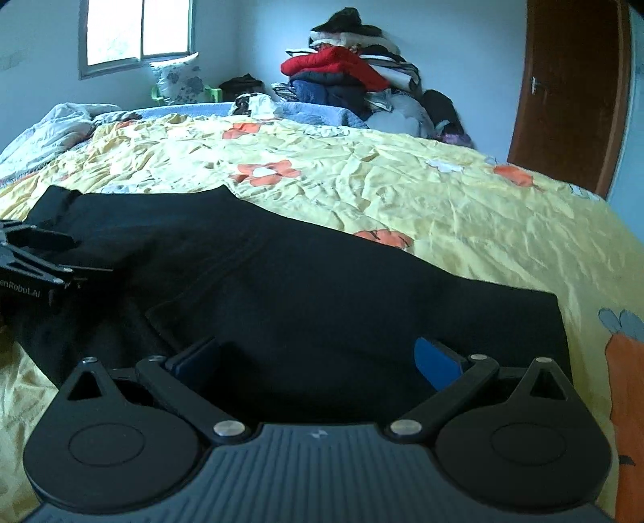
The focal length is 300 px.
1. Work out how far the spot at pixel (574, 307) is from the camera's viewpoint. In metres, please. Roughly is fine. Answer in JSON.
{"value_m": 0.17}
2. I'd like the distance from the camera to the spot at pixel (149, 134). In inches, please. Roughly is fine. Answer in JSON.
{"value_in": 24}
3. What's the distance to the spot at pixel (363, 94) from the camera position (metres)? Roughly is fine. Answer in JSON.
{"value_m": 1.67}
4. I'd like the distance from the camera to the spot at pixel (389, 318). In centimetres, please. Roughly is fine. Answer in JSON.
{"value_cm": 17}
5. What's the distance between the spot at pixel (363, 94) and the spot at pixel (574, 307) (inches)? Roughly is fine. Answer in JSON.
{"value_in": 74}
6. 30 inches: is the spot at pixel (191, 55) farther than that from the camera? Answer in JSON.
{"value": true}
